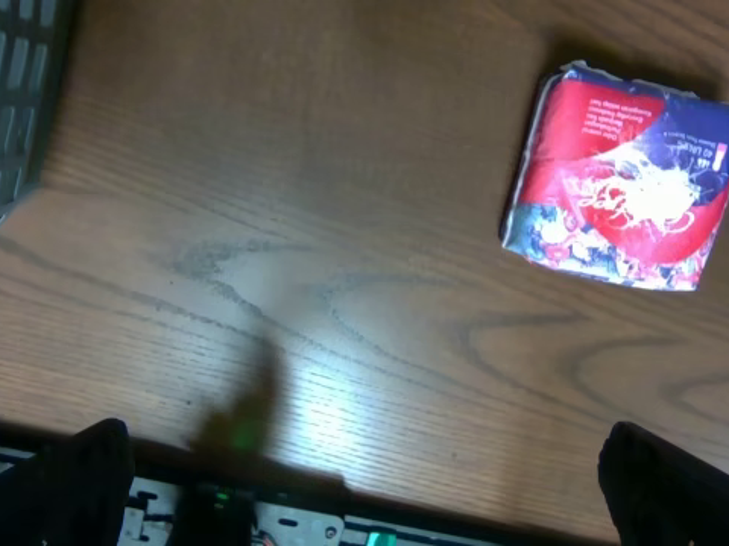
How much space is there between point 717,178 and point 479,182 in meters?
0.148

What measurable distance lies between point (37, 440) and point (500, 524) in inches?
15.36

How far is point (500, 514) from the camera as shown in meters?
0.432

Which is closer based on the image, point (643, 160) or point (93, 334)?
point (643, 160)

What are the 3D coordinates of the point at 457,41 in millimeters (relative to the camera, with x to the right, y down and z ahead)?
(63, -157, 334)

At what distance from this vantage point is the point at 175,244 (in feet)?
1.156

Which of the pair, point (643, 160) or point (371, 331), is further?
point (371, 331)

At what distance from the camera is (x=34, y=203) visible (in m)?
0.337

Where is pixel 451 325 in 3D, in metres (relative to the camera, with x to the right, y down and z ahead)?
(0.068, 0.041, 0.384)

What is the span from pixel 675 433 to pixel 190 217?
439 millimetres

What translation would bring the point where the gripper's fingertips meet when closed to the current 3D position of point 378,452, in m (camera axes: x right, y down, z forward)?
(0.013, 0.115, 0.312)

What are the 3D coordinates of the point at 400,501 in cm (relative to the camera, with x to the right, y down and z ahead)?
(3.0, 19.6, 42.0)

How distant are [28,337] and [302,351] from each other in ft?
0.664

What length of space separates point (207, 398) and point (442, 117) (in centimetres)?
27.5

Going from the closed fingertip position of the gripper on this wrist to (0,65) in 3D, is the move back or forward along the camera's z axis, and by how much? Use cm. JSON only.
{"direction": "forward", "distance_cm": 14.8}

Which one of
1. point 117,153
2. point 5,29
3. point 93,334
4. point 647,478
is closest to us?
point 647,478

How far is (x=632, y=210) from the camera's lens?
0.311 meters

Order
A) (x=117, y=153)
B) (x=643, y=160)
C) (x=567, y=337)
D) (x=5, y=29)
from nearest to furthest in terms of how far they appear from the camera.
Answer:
(x=5, y=29) < (x=643, y=160) < (x=117, y=153) < (x=567, y=337)

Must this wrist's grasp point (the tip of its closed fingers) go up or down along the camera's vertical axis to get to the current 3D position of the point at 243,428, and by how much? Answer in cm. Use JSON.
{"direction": "down", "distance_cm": 9.0}

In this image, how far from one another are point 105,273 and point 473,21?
311 mm

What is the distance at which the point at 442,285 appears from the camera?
0.376 metres

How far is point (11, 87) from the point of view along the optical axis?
25.8 centimetres

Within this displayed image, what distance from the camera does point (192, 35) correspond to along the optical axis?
32.0 cm

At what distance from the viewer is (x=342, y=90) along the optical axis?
13.22 inches

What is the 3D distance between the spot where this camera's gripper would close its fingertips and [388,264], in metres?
0.277

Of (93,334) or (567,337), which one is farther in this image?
(567,337)

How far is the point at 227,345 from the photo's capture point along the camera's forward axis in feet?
1.226
